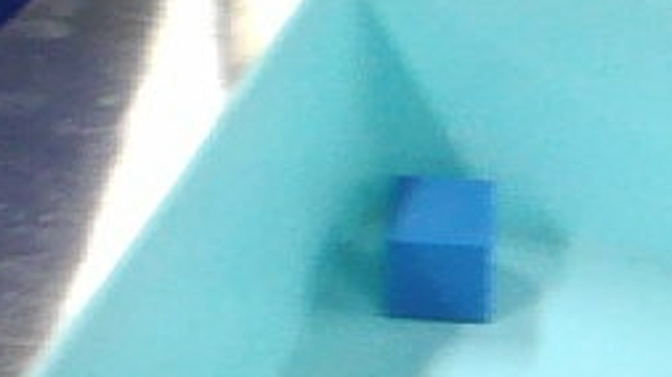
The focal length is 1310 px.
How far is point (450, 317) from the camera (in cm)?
42.4
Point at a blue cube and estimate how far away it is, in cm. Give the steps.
Pixel: (439, 245)
Endpoints: (440, 179), (440, 319)
Span in pixels = 319 - 179 = 140 px
Actual span ≈ 4.6 cm
Distance = focal length · actual span / span in pixels = 1310 · 4.6 / 140 = 43.0 cm
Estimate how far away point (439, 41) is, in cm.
43.0
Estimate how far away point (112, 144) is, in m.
0.523
